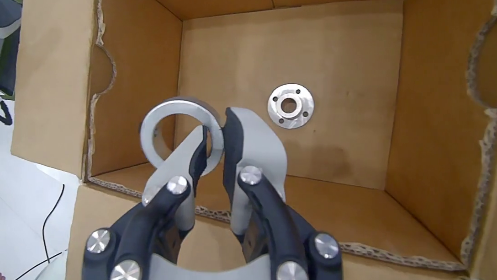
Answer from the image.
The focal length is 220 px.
Prompt: Determine whether the flat metal flange disc at [290, 106] is wider than 140 millimetres.
Response: no

Prompt: Is it the box at [436, 77] or the flat metal flange disc at [290, 106] that's farther from the camera?
Response: The flat metal flange disc.

Prompt: The flat metal flange disc at [290, 106] from the box at [436, 77], distance?
Response: Roughly 148 millimetres in a straight line.

